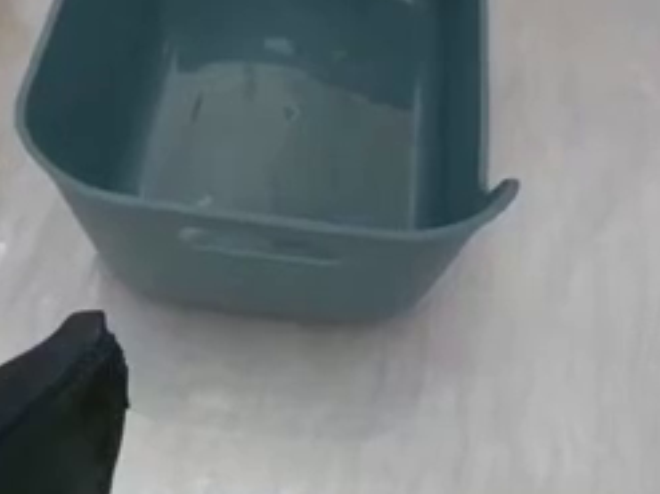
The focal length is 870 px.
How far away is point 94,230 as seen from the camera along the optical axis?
25.2 centimetres

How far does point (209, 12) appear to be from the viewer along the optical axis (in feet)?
1.21

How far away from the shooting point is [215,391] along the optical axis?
11.30 inches

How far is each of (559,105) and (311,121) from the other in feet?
0.36

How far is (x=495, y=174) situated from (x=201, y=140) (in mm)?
117

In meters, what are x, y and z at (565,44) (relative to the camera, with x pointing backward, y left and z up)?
(-0.389, -0.107, 0.093)

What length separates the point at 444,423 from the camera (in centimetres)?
28.9

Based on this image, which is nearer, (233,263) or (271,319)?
(233,263)

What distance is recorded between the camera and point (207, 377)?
0.29 meters

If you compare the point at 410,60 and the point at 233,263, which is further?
the point at 410,60

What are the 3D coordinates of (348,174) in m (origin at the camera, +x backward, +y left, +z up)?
(-0.333, -0.007, 0.028)

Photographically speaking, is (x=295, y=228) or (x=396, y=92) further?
(x=396, y=92)

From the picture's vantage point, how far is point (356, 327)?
304 mm

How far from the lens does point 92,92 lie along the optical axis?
11.59 inches

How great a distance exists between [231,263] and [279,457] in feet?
0.22

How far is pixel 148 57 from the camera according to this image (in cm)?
34.3

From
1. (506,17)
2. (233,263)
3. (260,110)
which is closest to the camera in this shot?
(233,263)

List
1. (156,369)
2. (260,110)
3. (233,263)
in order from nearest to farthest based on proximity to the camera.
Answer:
(233,263) → (156,369) → (260,110)

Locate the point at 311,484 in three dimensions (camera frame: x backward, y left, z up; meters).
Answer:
(-0.274, 0.006, -0.074)

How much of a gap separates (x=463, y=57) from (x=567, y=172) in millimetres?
66

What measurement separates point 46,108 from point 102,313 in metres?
0.08

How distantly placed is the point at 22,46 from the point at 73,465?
30.5 centimetres

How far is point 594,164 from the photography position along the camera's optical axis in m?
0.35
